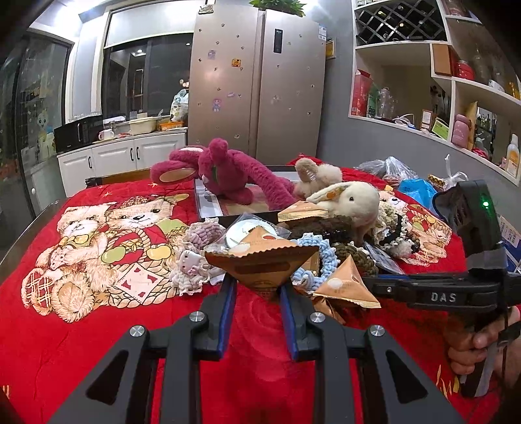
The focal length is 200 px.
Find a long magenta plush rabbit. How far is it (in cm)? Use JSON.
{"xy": [225, 171], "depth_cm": 30.8}
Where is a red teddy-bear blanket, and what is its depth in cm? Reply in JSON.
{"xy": [241, 377], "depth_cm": 11.8}
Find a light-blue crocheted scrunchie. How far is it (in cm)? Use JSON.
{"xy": [302, 277], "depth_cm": 16.1}
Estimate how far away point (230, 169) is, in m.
0.31
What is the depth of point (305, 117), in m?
1.20
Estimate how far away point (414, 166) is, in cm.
68.5
